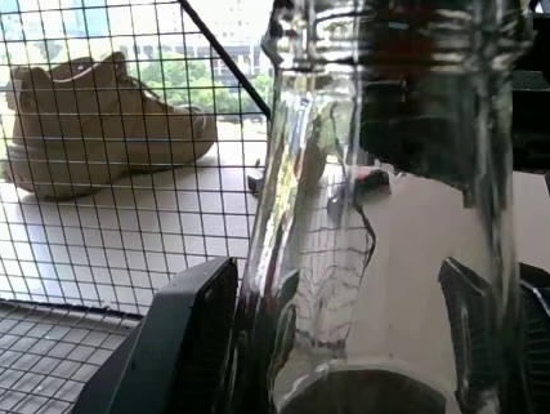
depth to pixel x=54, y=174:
52 cm
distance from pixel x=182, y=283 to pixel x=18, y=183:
48 cm
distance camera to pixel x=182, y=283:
8 cm
